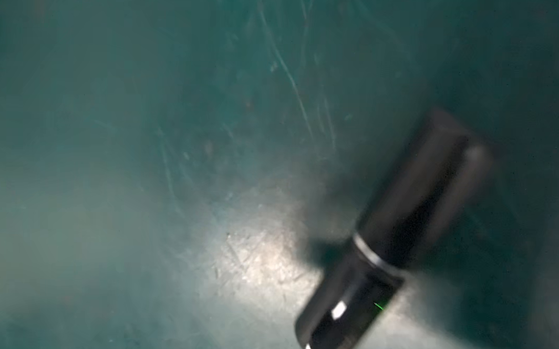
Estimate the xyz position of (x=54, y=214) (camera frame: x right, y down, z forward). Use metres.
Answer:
(-0.103, 0.018, 0.171)

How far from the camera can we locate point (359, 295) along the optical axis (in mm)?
101

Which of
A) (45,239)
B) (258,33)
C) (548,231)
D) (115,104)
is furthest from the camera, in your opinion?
(45,239)

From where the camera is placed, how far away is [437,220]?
96mm

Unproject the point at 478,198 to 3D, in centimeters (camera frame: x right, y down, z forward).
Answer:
(5.6, 0.6, 9.5)

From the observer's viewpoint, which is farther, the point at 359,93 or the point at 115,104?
the point at 115,104

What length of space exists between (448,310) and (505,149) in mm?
48

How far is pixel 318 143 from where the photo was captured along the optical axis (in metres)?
0.111

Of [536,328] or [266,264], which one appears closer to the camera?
[536,328]

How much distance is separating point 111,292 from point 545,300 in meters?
0.167

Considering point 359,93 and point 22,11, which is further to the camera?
point 22,11

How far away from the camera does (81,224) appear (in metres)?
0.165

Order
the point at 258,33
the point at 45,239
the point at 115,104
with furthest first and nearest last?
the point at 45,239, the point at 115,104, the point at 258,33

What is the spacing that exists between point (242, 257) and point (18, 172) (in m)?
0.122

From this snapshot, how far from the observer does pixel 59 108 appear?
15.7cm

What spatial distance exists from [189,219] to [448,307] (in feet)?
0.312

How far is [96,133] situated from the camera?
0.150 metres

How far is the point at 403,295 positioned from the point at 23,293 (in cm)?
19.4

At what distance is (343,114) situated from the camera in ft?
0.349

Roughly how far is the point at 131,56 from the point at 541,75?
0.132 meters

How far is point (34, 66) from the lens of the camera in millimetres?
158

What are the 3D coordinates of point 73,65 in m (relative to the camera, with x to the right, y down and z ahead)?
(-0.082, -0.040, 0.149)

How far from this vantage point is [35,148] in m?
0.168
